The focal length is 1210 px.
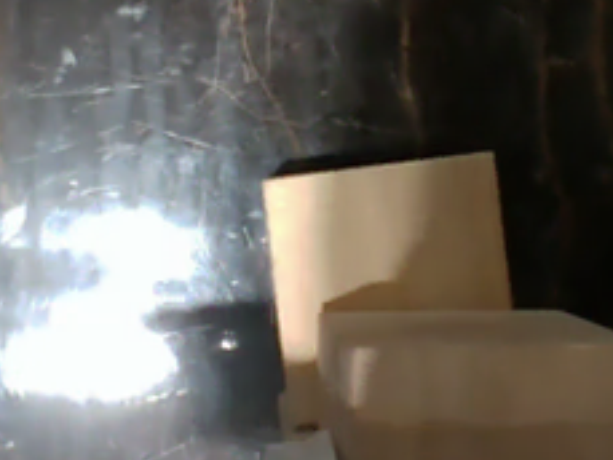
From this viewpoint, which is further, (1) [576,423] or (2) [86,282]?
(2) [86,282]

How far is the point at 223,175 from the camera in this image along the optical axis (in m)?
0.29

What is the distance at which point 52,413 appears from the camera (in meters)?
0.29

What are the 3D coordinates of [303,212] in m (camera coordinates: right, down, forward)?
(-0.001, -0.003, 0.242)

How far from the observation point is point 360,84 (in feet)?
0.95

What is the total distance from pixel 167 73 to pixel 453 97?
69 millimetres

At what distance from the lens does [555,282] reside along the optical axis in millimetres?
295

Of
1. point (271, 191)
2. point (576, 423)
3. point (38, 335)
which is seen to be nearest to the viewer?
point (576, 423)

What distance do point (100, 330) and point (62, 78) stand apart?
0.06 m

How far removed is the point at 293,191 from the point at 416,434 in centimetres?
7.4

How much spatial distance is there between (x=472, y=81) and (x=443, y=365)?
12.4 cm

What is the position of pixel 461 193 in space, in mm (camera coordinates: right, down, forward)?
(31, -7, 243)

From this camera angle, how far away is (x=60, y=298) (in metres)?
0.29

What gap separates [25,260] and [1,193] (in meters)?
0.02

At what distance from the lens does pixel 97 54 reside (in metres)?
0.29

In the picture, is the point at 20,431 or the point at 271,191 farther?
the point at 20,431

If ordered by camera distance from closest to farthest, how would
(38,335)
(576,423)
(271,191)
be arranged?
(576,423), (271,191), (38,335)

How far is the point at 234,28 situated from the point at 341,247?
0.241ft

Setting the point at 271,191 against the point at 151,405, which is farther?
the point at 151,405

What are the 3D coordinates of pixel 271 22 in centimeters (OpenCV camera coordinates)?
(-0.8, -5.0, 28.9)

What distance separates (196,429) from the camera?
29.1 cm

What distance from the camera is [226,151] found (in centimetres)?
28.9

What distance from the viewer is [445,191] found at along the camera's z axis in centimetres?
24.3
